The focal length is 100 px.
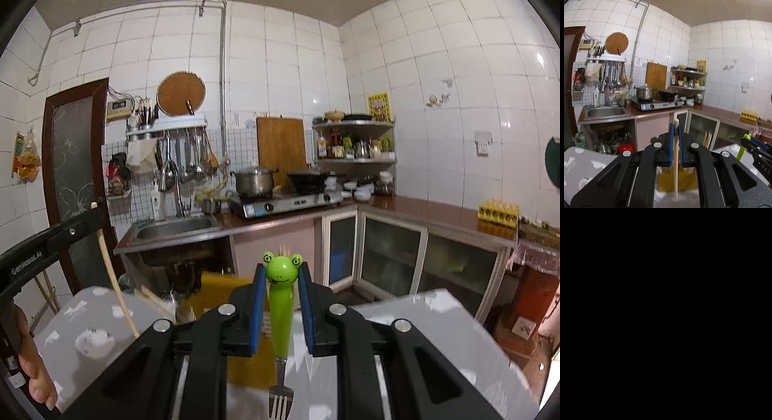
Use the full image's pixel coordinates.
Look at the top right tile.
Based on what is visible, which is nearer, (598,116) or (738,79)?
(598,116)

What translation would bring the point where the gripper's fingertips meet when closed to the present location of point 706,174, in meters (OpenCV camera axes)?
(0.012, 0.011, -0.085)

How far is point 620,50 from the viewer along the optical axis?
1.176 metres

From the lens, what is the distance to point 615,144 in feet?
3.903

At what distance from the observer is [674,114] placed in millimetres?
1387

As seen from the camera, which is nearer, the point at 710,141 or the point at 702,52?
the point at 710,141

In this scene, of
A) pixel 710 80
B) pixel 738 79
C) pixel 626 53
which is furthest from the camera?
pixel 710 80

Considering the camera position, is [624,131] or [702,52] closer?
[624,131]

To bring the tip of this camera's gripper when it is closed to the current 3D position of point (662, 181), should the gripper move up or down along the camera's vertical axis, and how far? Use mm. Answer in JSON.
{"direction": "down", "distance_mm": 198}

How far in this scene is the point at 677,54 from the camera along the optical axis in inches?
76.05

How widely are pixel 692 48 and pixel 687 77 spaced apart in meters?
0.776

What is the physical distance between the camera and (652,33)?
1427 mm

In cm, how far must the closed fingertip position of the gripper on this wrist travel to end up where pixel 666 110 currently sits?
115.5

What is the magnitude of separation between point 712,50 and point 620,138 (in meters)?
2.334

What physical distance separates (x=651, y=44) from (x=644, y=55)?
0.253 m

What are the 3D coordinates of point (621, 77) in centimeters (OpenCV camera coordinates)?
(-67.0, -37.0, 126.6)

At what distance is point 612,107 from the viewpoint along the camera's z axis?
114.3cm

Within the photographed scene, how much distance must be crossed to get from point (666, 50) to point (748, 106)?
184.9 centimetres

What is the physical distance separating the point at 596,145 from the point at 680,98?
71.11 inches

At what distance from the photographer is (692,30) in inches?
77.26

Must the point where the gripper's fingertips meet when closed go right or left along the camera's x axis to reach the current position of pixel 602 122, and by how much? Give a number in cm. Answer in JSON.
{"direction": "left", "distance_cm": 60.2}

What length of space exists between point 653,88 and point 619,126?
2.092 ft

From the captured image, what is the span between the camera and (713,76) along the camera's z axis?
177.1cm

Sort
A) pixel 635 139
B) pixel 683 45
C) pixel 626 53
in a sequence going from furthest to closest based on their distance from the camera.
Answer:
pixel 683 45 > pixel 626 53 > pixel 635 139

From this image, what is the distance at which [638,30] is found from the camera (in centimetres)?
124.2

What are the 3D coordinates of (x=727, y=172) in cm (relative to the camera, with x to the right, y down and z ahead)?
(3.7, 4.5, 4.4)

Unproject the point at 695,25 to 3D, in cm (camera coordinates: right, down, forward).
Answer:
(64.8, -199.1, 183.1)
